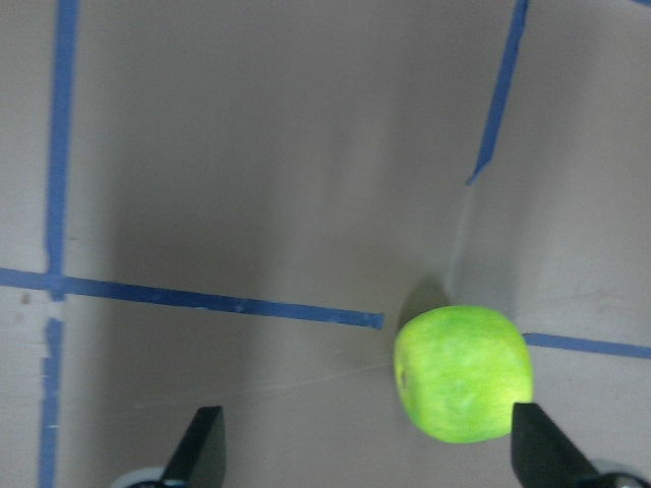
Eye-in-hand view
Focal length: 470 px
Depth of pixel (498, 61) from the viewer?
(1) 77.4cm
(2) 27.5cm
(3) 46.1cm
2
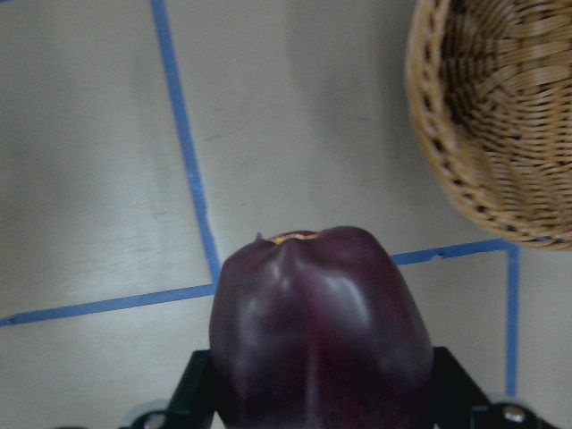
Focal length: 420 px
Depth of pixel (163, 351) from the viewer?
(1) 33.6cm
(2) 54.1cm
1
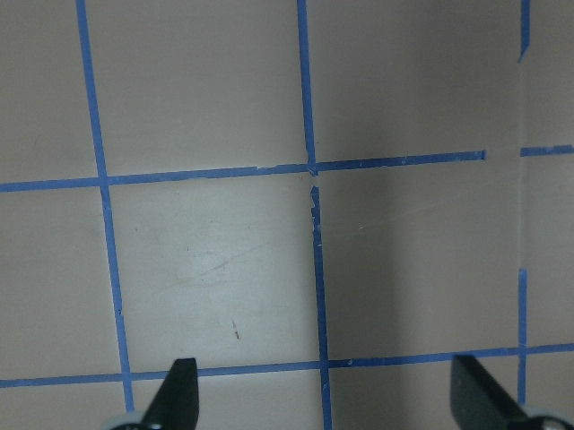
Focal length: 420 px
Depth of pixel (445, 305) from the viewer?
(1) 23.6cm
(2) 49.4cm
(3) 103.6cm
2
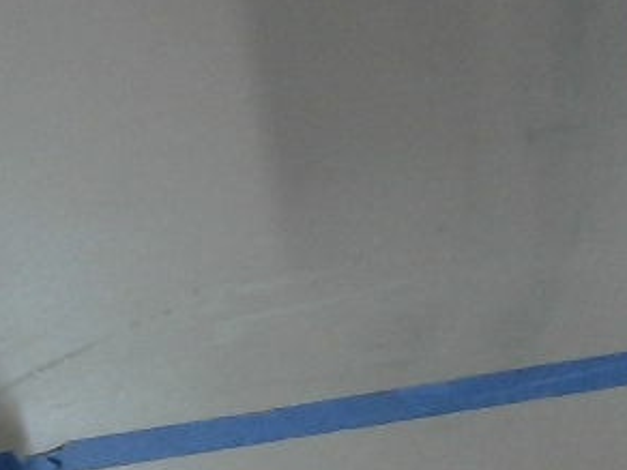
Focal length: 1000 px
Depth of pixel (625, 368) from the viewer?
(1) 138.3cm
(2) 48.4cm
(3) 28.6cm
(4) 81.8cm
3
